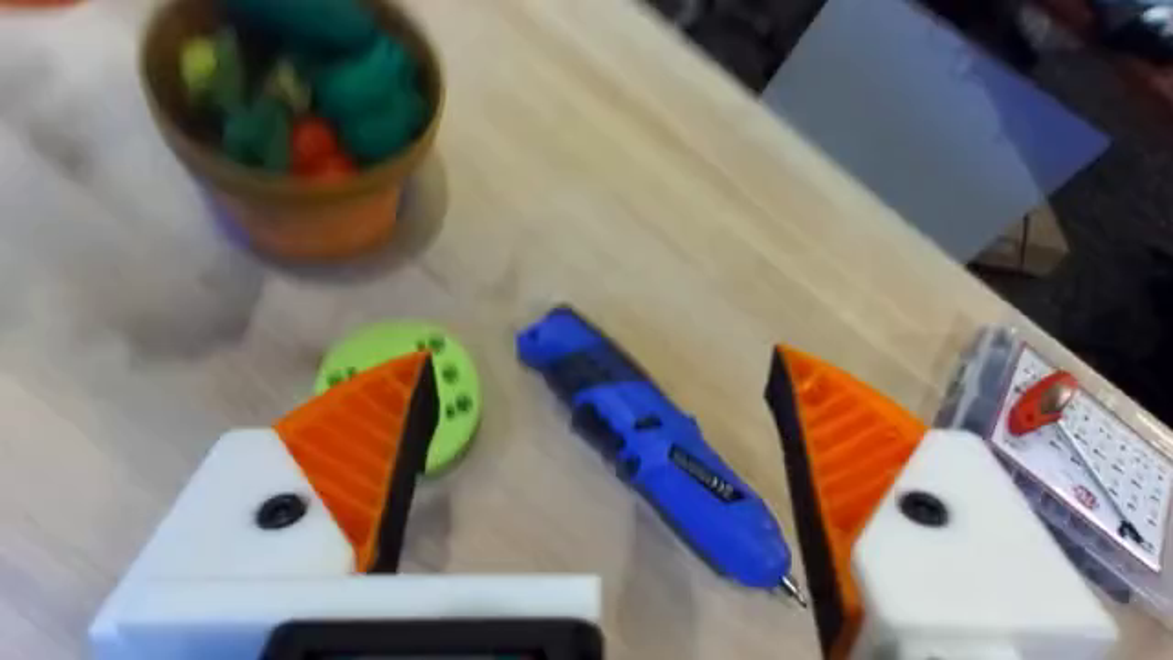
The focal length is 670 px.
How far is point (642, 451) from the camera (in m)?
0.38
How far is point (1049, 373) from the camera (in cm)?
50.4
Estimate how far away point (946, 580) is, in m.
0.10
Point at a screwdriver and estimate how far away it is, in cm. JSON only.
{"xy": [651, 440], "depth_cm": 38.4}
